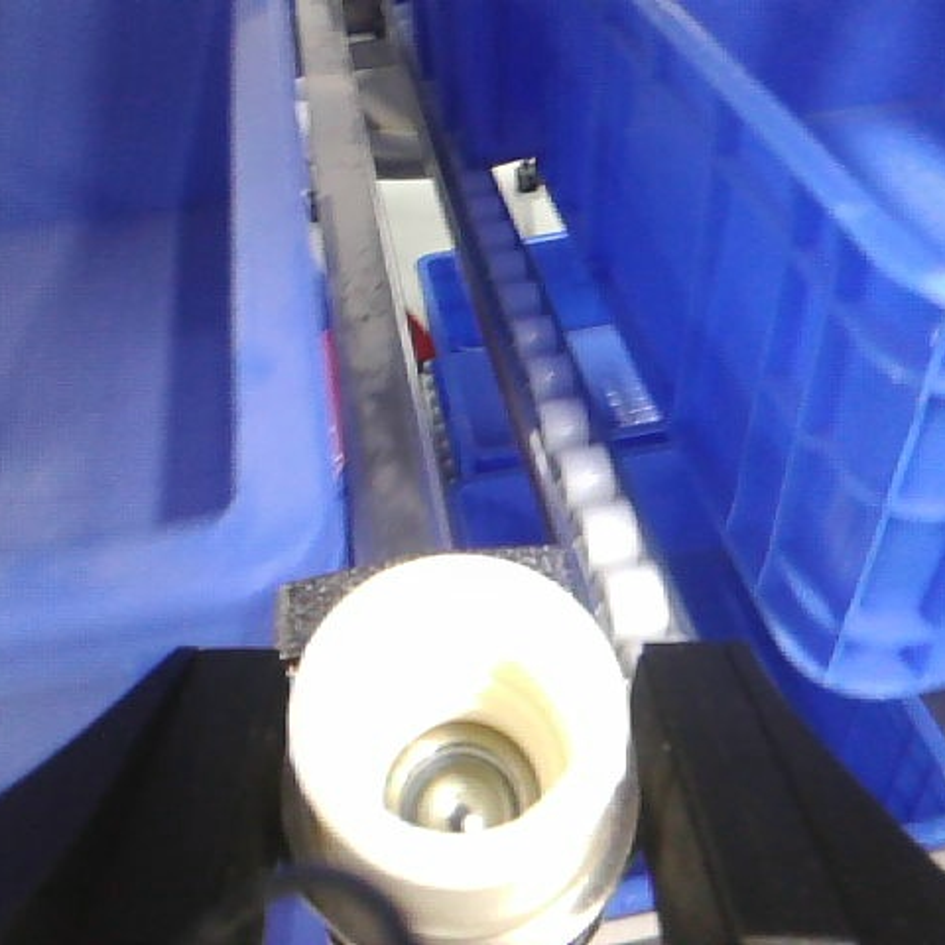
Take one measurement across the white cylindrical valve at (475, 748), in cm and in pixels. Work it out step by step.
Actual size ~ 3.2 cm
Opposite edges: (286, 748), (632, 748)
Size in the image = 632 - 286 = 346 px
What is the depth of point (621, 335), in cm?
50.7
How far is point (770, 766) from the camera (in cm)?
8.3
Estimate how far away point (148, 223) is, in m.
0.563
